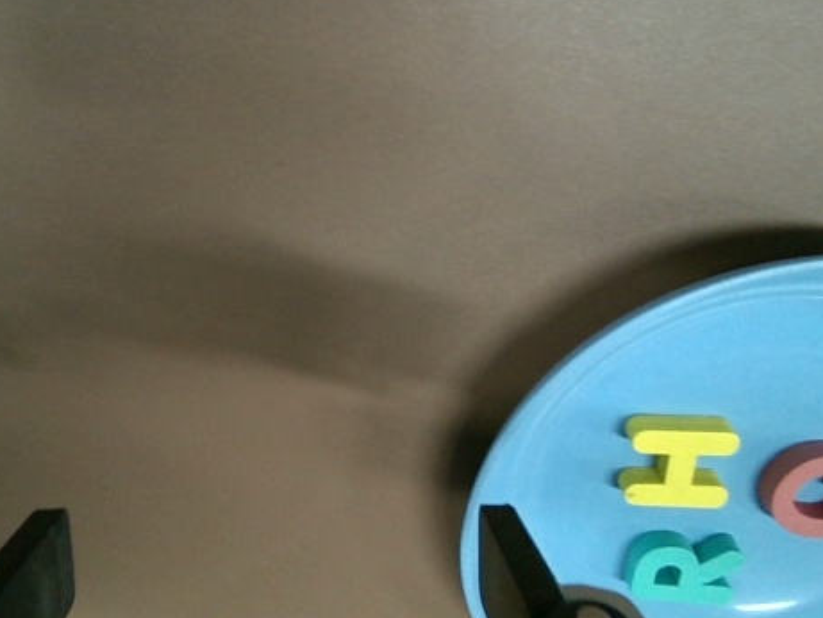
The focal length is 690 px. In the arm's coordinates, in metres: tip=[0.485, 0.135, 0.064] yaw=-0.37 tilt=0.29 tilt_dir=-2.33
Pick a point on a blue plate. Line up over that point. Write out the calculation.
Blue plate: pixel (775, 349)
Where the gripper would land: (309, 370)
Error right in the image: about 0.140 m
Error up in the image: about 0.016 m
Image right, in the arm's axes = (cos(yaw), sin(yaw)) = (cos(-0.37), sin(-0.37)) = (0.932, -0.362)
Image up, in the arm's axes = (-sin(yaw), cos(yaw)) = (0.362, 0.932)
Move = error right * image right + error up * image up = 0.140 * (0.932, -0.362) + 0.016 * (0.362, 0.932) = (0.136, -0.036) m
Target = tip + move = (0.485, 0.135) + (0.136, -0.036) = (0.621, 0.099) m
Distance to move = sqrt(0.136^2 + (-0.036)^2) = 0.141 m
Lined up to begin with (within 0.02 m)? 0.141 >= 0.02, so no
